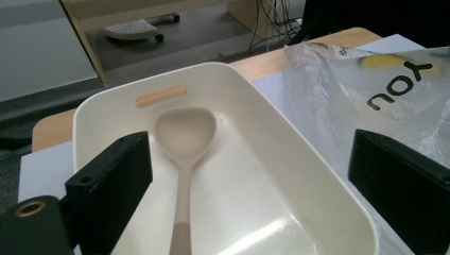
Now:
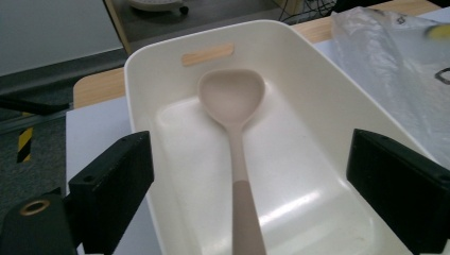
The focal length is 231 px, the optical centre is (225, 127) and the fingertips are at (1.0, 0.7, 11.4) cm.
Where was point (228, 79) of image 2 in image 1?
[182, 117]
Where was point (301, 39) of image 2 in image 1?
[245, 80]
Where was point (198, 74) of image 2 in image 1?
[153, 114]
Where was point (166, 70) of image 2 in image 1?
[120, 113]
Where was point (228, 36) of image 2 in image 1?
[180, 78]
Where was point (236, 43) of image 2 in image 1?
[187, 84]
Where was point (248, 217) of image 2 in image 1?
out of view
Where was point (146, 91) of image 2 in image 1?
[101, 134]
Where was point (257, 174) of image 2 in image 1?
[208, 209]
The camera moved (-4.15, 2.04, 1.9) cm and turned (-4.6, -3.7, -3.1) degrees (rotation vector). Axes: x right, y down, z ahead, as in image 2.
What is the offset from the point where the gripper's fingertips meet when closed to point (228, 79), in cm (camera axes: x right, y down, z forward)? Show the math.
Same point in image 1: (182, 117)
Lens distortion: small
Without the rotation = (182, 117) rotated by (4.6, 3.7, 3.1) degrees = (198, 97)
Parallax in x = 198 - 228 = -30 px
Pixels from centre = 198 - 225 = -27 px
Depth = (focal length · move right - pixels from centre · move ahead) / parallax = (231 · (-4.15) - (-27) · 1.9) / (-30) = (-958.65 - (-51.3)) / (-30) = -907.35 / (-30) = 30.2 cm
Right of the camera = (x - centre x) · depth / focal length = (228 - 225) · 30.2 / 231 = 0.4 cm
Down from the camera = (y - centre y) · depth / focal length = (79 - 127) · 30.2 / 231 = -6.3 cm
From the fingertips = (right, down, depth) - fingertips = (0.4, -6.3, 30.2) - (1.0, 0.7, 11.4) = (-0.6, -7.0, 18.8) cm
Would closing now pinch that exact spot? no
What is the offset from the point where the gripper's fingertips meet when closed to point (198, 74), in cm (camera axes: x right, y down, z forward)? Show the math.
Same point in image 1: (153, 114)
Lens distortion: small
Without the rotation = (153, 114) rotated by (4.6, 3.7, 3.1) degrees = (170, 92)
Parallax in x = 170 - 198 = -28 px
Pixels from centre = 170 - 225 = -55 px
Depth = (focal length · move right - pixels from centre · move ahead) / parallax = (231 · (-4.15) - (-55) · 1.9) / (-28) = (-958.65 - (-104.5)) / (-28) = -854.15 / (-28) = 30.5 cm
Right of the camera = (x - centre x) · depth / focal length = (198 - 225) · 30.5 / 231 = -3.6 cm
Down from the camera = (y - centre y) · depth / focal length = (74 - 127) · 30.5 / 231 = -7.0 cm
From the fingertips = (right, down, depth) - fingertips = (-3.6, -7.0, 30.5) - (1.0, 0.7, 11.4) = (-4.6, -7.7, 19.1) cm
Would closing now pinch that exact spot? no
